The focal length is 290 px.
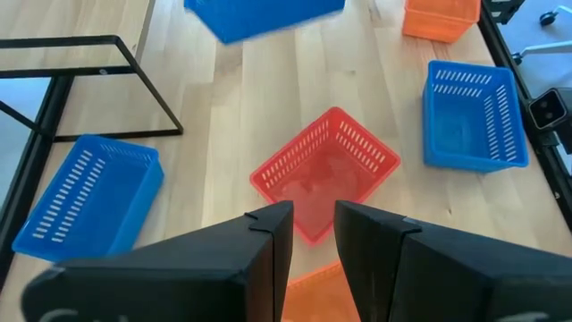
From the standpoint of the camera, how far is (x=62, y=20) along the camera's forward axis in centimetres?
33.4

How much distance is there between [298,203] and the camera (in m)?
0.391

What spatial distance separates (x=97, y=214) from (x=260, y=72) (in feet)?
1.057

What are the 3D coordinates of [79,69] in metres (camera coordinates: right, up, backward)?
(-0.225, 0.102, -0.307)

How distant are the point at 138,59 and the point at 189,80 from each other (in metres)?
0.171

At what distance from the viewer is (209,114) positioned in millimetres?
458

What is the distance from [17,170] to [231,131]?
29.9 centimetres

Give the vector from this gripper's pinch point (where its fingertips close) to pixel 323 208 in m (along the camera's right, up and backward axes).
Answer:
(0.036, -0.041, -0.277)

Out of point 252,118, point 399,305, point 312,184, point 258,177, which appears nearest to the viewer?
point 399,305

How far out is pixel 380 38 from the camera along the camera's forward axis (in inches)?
20.33

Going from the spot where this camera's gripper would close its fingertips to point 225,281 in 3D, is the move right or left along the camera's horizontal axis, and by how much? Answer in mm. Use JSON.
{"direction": "left", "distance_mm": 18}

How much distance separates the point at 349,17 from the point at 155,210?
1.552 ft

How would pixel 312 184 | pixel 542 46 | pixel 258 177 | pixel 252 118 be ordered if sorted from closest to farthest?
pixel 258 177 < pixel 312 184 < pixel 252 118 < pixel 542 46

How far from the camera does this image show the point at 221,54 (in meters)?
0.510

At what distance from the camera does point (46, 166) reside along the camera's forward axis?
0.420 meters

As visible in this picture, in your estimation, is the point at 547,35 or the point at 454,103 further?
the point at 547,35

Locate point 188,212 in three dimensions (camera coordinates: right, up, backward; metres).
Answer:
(-0.136, -0.066, -0.392)

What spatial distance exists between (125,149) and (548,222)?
1.863 feet

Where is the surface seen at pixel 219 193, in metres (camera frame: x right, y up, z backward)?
(-0.096, -0.041, -0.402)

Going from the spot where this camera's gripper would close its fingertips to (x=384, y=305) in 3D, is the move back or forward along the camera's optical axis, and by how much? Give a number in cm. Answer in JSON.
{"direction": "back", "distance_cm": 4.6}

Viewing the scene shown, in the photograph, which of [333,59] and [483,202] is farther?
[333,59]

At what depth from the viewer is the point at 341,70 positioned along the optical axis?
1.598 feet

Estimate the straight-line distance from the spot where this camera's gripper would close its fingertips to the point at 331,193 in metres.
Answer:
0.291

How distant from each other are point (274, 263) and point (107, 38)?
311mm

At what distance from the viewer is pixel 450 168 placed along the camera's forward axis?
0.410 metres

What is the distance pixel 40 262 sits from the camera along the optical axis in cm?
36.6

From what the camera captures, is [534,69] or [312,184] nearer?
[312,184]
